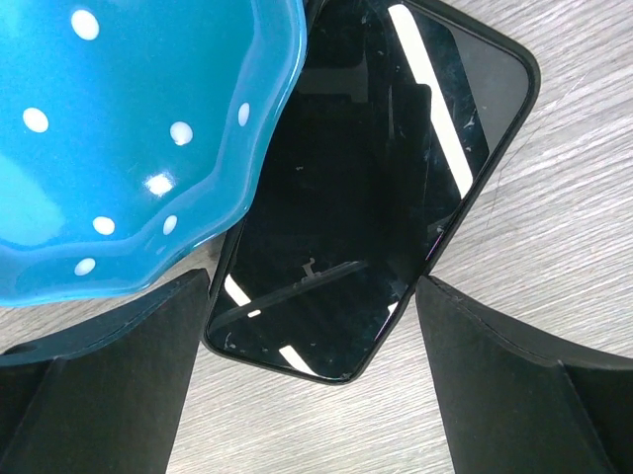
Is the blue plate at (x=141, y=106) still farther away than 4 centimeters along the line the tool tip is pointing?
No.
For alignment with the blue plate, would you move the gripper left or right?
From what I can see, left.
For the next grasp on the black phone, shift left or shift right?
Right, judging by the image.
